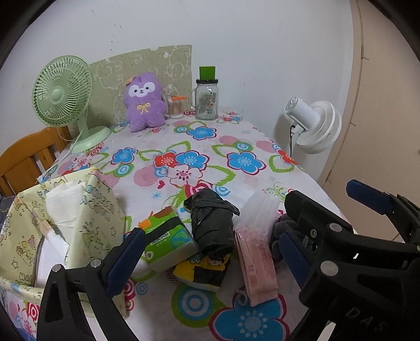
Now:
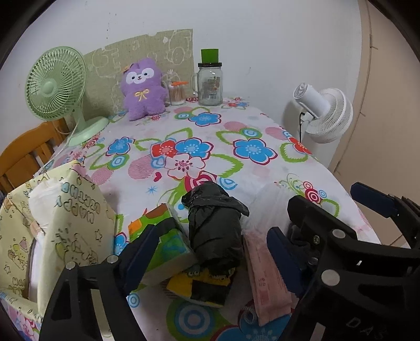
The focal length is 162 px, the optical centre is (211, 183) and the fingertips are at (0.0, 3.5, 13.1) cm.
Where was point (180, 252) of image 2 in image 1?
[185, 242]
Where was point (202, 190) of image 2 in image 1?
[201, 195]
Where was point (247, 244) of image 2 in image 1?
[238, 238]
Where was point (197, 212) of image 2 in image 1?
[198, 211]
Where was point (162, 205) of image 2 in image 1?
[167, 207]
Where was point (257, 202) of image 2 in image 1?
[246, 205]
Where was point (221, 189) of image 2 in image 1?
[217, 194]
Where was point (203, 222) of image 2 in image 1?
[203, 219]
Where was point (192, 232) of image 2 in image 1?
[195, 226]
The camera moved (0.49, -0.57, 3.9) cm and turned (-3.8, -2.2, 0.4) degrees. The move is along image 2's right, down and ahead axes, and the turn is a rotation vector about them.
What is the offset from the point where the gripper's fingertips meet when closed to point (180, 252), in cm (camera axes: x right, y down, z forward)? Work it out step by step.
In image 1: (185, 242)
Lens distortion: too large to triangulate
Estimated depth ~ 11.4 cm
Right of the camera ~ -2.4 cm
Down from the camera ~ 5.3 cm
Offset = (right, down, depth) - fingertips = (-2.4, 5.3, 11.4) - (0.0, 3.5, 13.1) = (-2.4, 1.8, -1.7) cm
Would the fingertips close on that exact spot? maybe
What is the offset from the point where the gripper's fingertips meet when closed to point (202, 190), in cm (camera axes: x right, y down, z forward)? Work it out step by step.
In image 1: (201, 195)
Lens distortion: small
With the camera's turn undone = (201, 195) rotated by (3.8, 2.2, -0.4) degrees = (207, 184)
Parallax in y = 184 - 190 = -6 px, too small to triangulate
Estimated depth ~ 16.5 cm
Right of the camera = (x - centre x) * depth / focal length = (202 - 211) * 16.5 / 162 = -0.9 cm
Down from the camera = (y - centre y) * depth / focal length = (190 - 183) * 16.5 / 162 = 0.7 cm
Offset = (right, down, depth) - fingertips = (-0.9, 0.7, 16.5) - (0.0, 3.5, 13.1) = (-0.9, -2.8, 3.4) cm
Would the fingertips close on that exact spot? no
